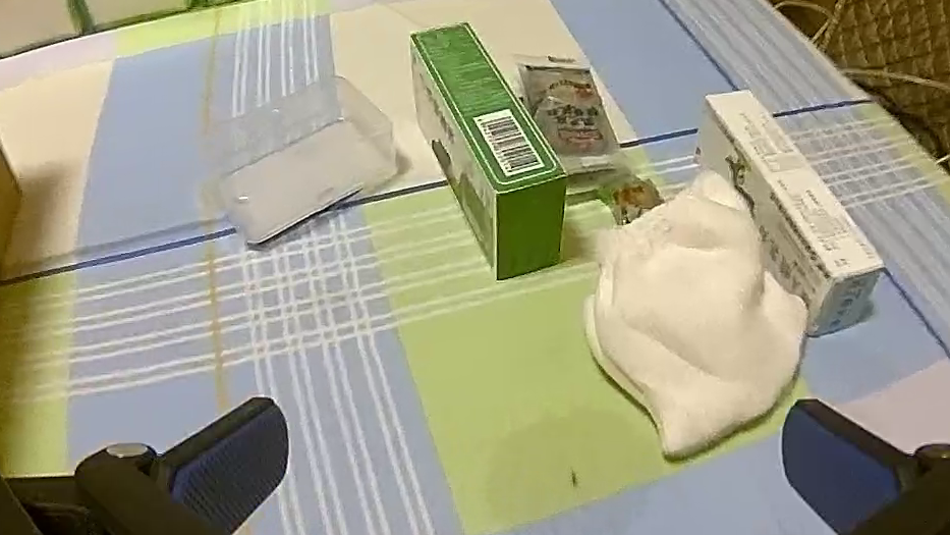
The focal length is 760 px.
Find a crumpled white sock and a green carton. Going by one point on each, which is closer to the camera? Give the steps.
Crumpled white sock: pixel (694, 317), depth ≈ 27.3 cm
Green carton: pixel (485, 149), depth ≈ 30.5 cm
Comparison: 27.3 < 30.5
Answer: crumpled white sock
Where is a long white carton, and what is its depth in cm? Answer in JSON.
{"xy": [791, 207], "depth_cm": 31.5}
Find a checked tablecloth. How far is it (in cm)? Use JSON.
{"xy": [352, 348], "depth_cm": 30.1}
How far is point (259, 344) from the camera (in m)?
0.299
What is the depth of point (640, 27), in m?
0.481
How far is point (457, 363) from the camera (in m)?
0.299
